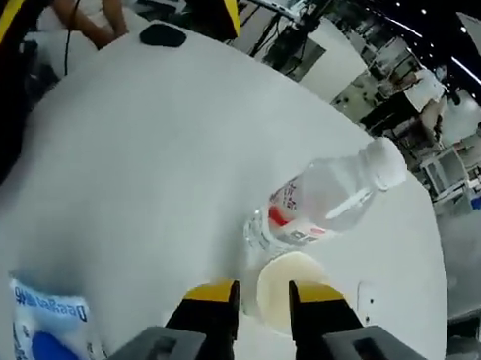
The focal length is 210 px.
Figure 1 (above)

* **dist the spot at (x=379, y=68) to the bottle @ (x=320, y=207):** 535.8 cm.
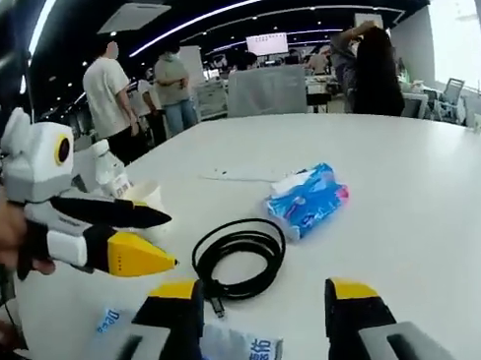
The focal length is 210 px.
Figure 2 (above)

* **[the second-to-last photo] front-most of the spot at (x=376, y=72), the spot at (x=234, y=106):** The spot at (x=234, y=106).
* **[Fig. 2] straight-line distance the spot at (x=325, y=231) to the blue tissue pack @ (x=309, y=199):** 5.4 cm.
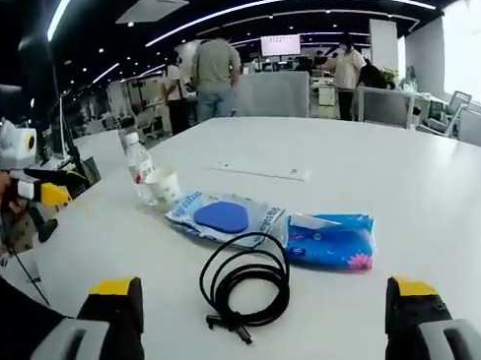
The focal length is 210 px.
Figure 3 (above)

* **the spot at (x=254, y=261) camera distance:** 30.8 cm.
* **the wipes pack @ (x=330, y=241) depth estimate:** 27.8 cm.
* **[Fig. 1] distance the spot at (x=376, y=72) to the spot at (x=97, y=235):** 541.5 cm.
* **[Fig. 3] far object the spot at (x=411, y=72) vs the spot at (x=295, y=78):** The spot at (x=411, y=72).
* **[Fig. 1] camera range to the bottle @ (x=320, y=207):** 14.1 cm.
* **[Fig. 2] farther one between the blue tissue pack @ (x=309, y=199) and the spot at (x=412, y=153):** The spot at (x=412, y=153).
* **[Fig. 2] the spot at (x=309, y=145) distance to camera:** 56.6 cm.
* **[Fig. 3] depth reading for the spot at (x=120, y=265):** 32.9 cm.
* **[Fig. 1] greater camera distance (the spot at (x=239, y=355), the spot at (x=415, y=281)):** The spot at (x=415, y=281).
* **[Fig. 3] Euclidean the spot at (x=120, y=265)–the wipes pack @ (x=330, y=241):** 37.6 cm.
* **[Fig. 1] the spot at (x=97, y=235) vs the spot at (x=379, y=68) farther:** The spot at (x=379, y=68).
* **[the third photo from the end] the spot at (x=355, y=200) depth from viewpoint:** 12.9 cm.
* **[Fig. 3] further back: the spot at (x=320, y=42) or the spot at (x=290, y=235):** The spot at (x=320, y=42).
